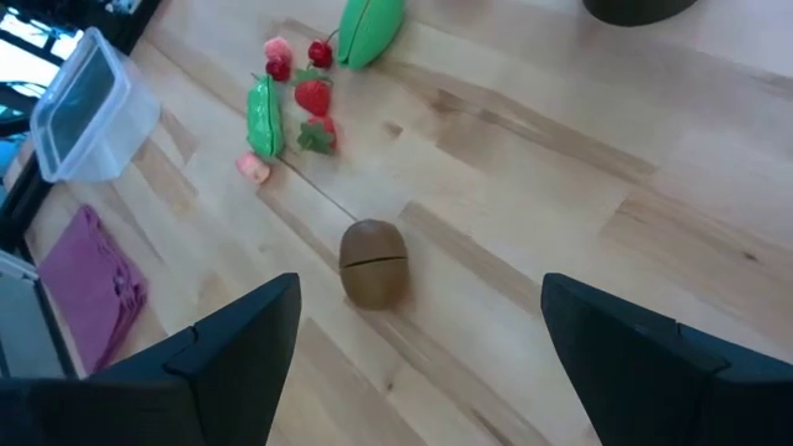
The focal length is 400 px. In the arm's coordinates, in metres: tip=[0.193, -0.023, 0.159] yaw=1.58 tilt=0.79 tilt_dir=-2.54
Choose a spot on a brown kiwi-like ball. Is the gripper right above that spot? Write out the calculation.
Brown kiwi-like ball: pixel (373, 253)
Where the gripper would land: (544, 312)
Offset right in the picture: about -0.101 m
Offset up in the picture: about 0.040 m
Picture right, in the arm's axes = (cos(yaw), sin(yaw)) = (cos(1.58), sin(1.58)) = (-0.009, 1.000)
Picture up, in the arm's axes = (-sin(yaw), cos(yaw)) = (-1.000, -0.009)
Move = offset right * picture right + offset up * picture up = -0.101 * (-0.009, 1.000) + 0.040 * (-1.000, -0.009) = (-0.039, -0.101) m
Goal = tip + move = (0.193, -0.023) + (-0.039, -0.101) = (0.154, -0.124) m
Length of the move = sqrt((-0.039)^2 + (-0.101)^2) = 0.108 m
Lined up (within 0.02 m)? 0.108 >= 0.02, so no
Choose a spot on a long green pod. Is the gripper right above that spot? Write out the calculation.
Long green pod: pixel (265, 129)
Where the gripper would land: (544, 312)
Offset right in the picture: about -0.234 m
Offset up in the picture: about 0.174 m
Picture right, in the arm's axes = (cos(yaw), sin(yaw)) = (cos(1.58), sin(1.58)) = (-0.009, 1.000)
Picture up, in the arm's axes = (-sin(yaw), cos(yaw)) = (-1.000, -0.009)
Move = offset right * picture right + offset up * picture up = -0.234 * (-0.009, 1.000) + 0.174 * (-1.000, -0.009) = (-0.172, -0.236) m
Goal = tip + move = (0.193, -0.023) + (-0.172, -0.236) = (0.021, -0.259) m
Length of the move = sqrt((-0.172)^2 + (-0.236)^2) = 0.292 m
Lined up (within 0.02 m)? 0.292 >= 0.02, so no
